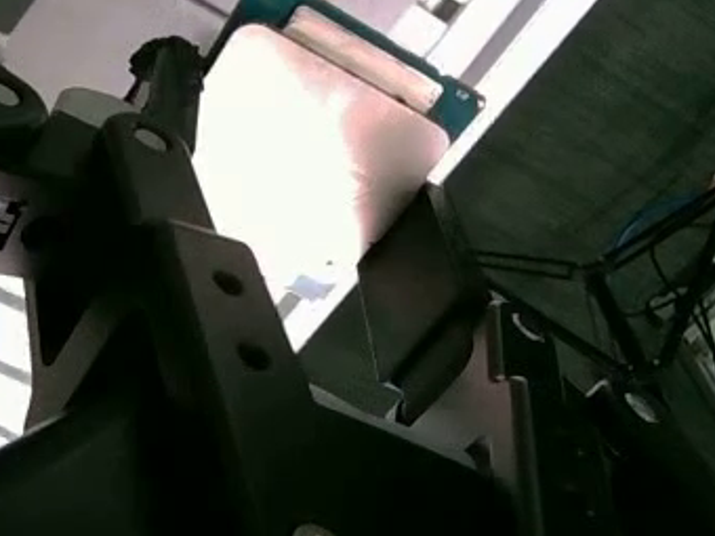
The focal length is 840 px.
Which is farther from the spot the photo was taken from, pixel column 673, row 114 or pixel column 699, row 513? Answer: Farther: pixel column 673, row 114
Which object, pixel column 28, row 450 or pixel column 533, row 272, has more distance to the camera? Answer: Probably pixel column 533, row 272.
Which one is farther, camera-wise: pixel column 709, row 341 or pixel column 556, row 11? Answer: Farther: pixel column 709, row 341
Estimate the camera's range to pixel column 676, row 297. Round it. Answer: About 1.4 m from the camera.
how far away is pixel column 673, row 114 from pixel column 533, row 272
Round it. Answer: roughly 0.3 m
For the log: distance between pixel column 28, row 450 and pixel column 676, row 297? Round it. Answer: They're about 1.4 m apart.
